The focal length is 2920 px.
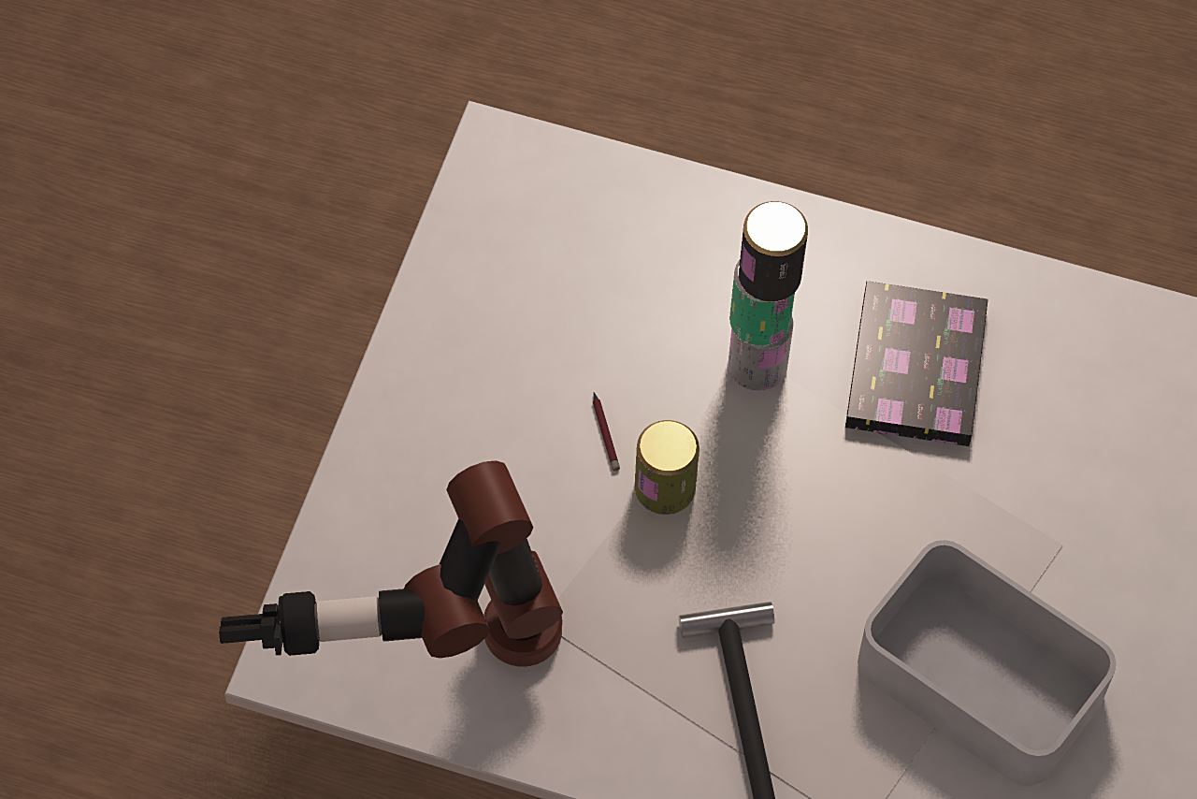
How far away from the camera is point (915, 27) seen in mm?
5045

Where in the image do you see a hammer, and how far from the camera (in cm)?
(739, 679), 339.2 cm

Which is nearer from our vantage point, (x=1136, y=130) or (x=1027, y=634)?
(x=1027, y=634)

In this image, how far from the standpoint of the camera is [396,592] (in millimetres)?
3124

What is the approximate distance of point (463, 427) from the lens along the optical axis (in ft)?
11.747

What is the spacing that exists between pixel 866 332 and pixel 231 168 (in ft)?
5.273

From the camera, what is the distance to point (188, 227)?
482.6cm

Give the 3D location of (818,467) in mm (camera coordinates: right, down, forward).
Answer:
(268, 83, 3558)

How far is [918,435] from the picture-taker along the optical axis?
357.1cm

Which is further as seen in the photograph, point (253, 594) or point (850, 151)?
point (850, 151)

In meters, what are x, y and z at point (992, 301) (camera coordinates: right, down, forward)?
(0.496, -0.123, 3.678)

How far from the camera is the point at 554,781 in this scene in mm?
3357

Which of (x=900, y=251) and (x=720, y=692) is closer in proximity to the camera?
(x=720, y=692)

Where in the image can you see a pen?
(605, 433)

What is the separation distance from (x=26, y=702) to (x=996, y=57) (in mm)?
1962

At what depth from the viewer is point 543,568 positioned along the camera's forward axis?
337.1cm

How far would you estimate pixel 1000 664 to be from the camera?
343.1 centimetres

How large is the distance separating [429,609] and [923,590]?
676mm

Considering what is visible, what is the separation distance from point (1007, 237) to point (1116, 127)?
29.7 cm
